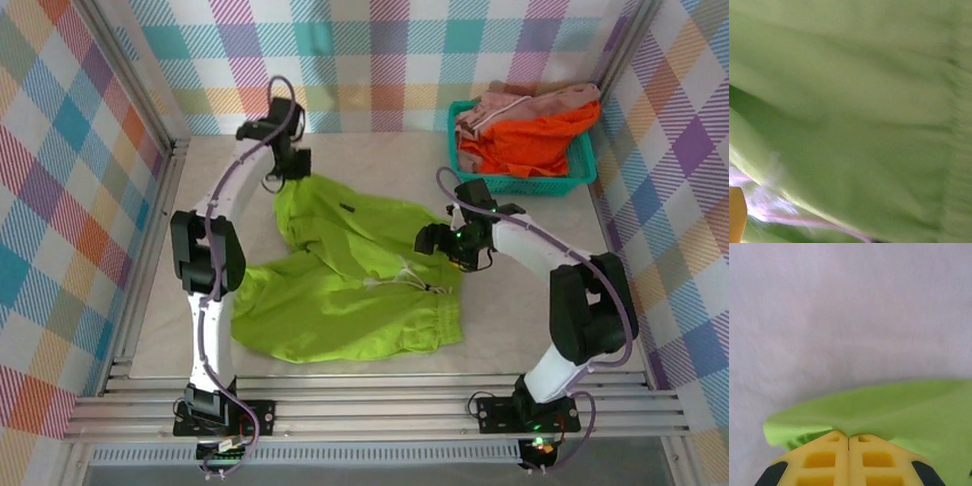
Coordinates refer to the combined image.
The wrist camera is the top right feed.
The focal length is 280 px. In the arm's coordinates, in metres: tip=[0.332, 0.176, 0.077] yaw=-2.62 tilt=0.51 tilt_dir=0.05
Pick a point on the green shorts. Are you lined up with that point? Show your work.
Green shorts: at (849, 66)
Spot straight below the gripper: (918, 134)
Offset right in the picture ~ -0.038 m
Offset up in the picture ~ 0.037 m
Picture right, in the arm's axes = (cos(yaw), sin(yaw)) = (cos(-2.62), sin(-2.62)) = (-0.867, -0.498)
Picture up, in the arm's axes = (-sin(yaw), cos(yaw)) = (0.498, -0.867)
Move = offset right * picture right + offset up * picture up = -0.038 * (-0.867, -0.498) + 0.037 * (0.498, -0.867) = (0.051, -0.013) m
New position = tip + move = (0.332, 0.176) + (0.051, -0.013) = (0.383, 0.163) m
Distance to move = sqrt(0.051**2 + (-0.013)**2) = 0.053 m
Lined up (within 0.02 m)? 0.053 >= 0.02, so no
